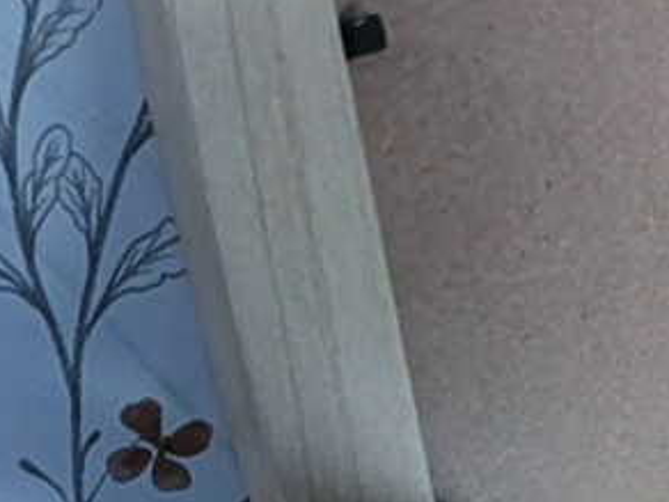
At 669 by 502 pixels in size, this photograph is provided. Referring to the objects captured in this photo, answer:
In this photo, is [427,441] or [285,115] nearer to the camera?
[285,115]

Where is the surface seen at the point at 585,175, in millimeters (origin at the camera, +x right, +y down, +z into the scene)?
(37, -11, 109)

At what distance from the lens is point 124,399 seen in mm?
101

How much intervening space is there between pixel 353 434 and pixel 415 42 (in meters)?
0.05

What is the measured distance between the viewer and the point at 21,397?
96mm

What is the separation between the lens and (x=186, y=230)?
93 millimetres

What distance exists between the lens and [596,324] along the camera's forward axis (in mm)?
112

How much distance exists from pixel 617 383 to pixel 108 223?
79mm

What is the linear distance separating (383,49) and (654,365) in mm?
66

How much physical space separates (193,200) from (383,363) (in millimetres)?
28

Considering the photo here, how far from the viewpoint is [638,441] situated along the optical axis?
118 mm

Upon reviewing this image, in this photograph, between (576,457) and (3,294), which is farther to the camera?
(576,457)

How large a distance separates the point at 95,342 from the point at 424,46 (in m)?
0.06

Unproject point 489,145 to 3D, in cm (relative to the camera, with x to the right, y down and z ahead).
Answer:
(2.1, -1.4, 10.4)

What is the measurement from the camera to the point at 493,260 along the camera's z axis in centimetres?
10.6

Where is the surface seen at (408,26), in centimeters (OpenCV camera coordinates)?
(1.0, -2.9, 9.8)

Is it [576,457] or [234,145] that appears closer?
[234,145]

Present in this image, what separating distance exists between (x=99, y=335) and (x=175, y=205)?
20 millimetres

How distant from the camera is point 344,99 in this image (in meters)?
0.09

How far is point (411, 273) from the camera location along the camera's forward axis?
102 mm

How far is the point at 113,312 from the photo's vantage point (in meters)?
0.10
